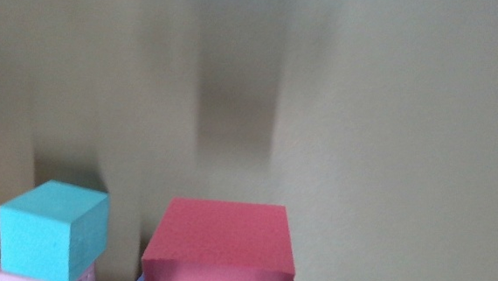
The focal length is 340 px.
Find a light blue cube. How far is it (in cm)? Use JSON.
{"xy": [53, 226], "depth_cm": 25.6}
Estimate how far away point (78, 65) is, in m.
0.278
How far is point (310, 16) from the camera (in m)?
0.248
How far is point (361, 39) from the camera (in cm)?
24.9
